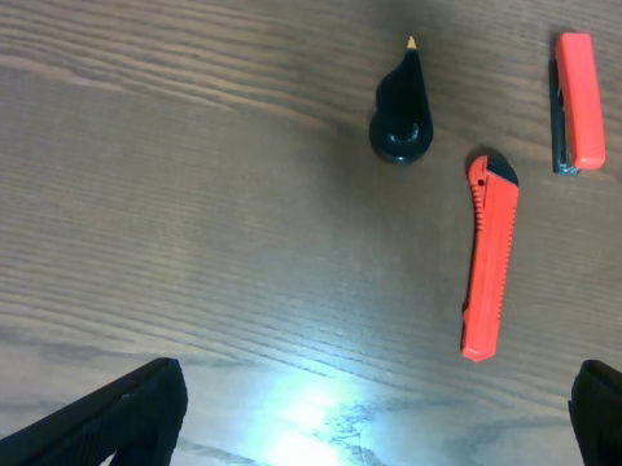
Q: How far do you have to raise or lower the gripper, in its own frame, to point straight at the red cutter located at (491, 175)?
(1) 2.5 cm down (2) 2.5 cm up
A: 1
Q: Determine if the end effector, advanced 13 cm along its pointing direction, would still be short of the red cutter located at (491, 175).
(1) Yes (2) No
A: 1
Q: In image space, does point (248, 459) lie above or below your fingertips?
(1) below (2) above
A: 1
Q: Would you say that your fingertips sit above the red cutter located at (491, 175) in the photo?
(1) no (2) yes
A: 1
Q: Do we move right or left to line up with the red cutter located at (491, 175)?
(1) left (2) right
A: 2
